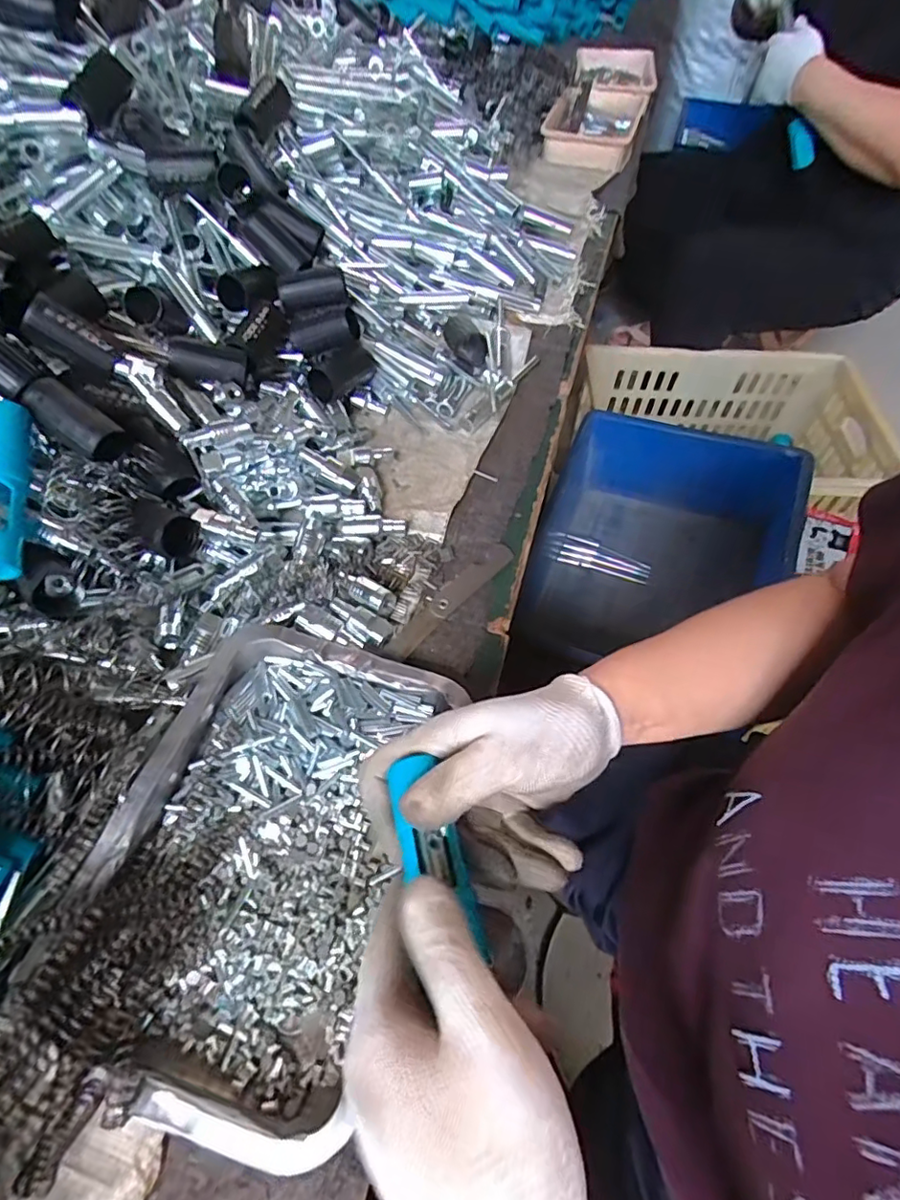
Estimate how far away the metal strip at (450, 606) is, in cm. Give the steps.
Edges: (387, 656), (505, 545)
Real size ~ 12.9 cm
Apparent size = sqrt((505 - 387)**2 + (656 - 545)**2) = 162 px
Focal length ~ 570 px
Depth = focal length * real size / apparent size = 570 * 12.9 / 162 = 45.4 cm
